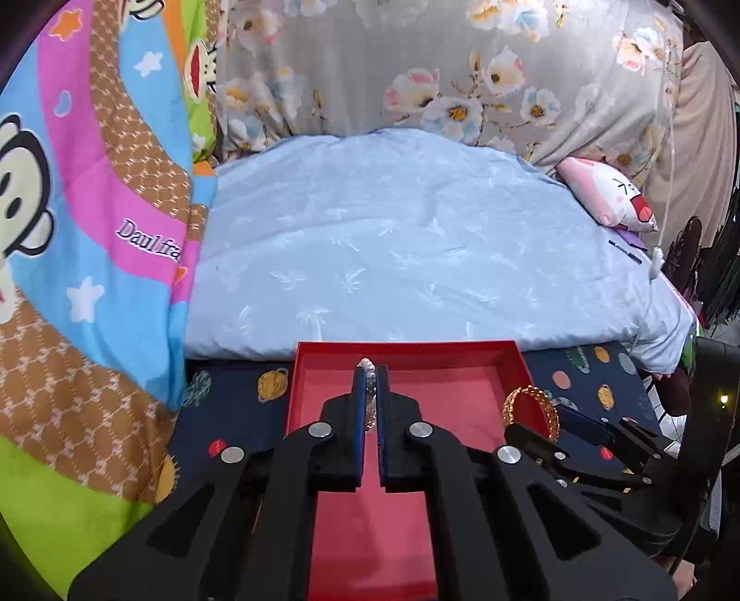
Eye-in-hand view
1. Between the spot at (x=362, y=176) and the spot at (x=397, y=369), what's closest to the camera? Tell me briefly.
The spot at (x=397, y=369) is closer to the camera.
2. How far is the spot at (x=485, y=447) from where the picture was taken in centimetres? Tell me briefly.
24.8 centimeters, roughly.
3. How far from the camera would you say the spot at (x=267, y=251) is in centimetres? Tell me briefly.
Roughly 39.1 centimeters.
4. what depth is the spot at (x=495, y=223) at
(in centimetres) Tell me briefly.
53.8 centimeters, roughly.
5. Work out how far the spot at (x=574, y=464) is from the camera's viewpoint. (in centimetres) Tell me briefly.
I'd estimate 10.2 centimeters.
6. Depth of the spot at (x=282, y=205) from the viewer in centimetres? Tell me briefly.
Somewhere near 50.6 centimeters.
7. How much is the distance from the spot at (x=282, y=205) to the spot at (x=397, y=369) in centimetres? Tell me briefly.
I'd say 38.0 centimeters.
